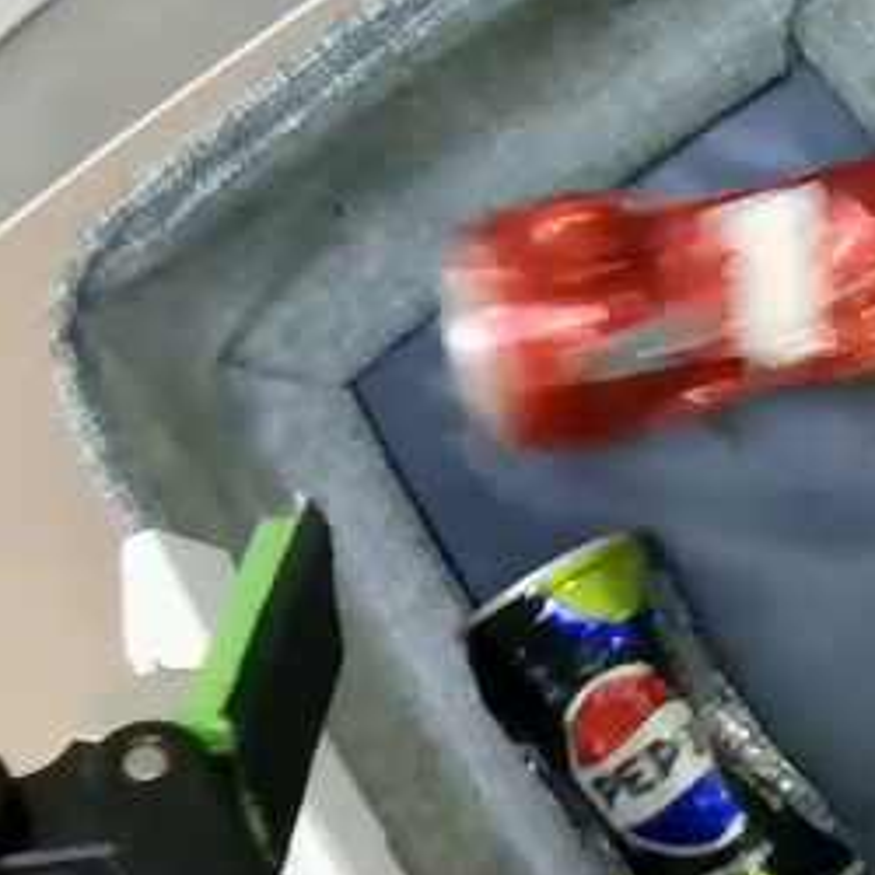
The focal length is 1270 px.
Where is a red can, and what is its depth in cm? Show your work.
Pixel: (740, 299)
Endpoints: (710, 197), (758, 391)
Apparent size = √((758 − 710)² + (391 − 197)²) = 200 px
Actual size ≈ 4.6 cm
Depth = focal length × actual size ÷ apparent size = 1270 × 4.6 ÷ 200 = 29.2 cm
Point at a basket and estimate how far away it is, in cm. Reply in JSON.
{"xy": [484, 71], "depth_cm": 30.8}
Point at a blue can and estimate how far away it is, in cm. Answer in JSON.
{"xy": [656, 754], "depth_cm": 26.5}
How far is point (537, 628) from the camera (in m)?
0.278
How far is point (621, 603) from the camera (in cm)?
27.9
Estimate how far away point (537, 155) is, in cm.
33.7
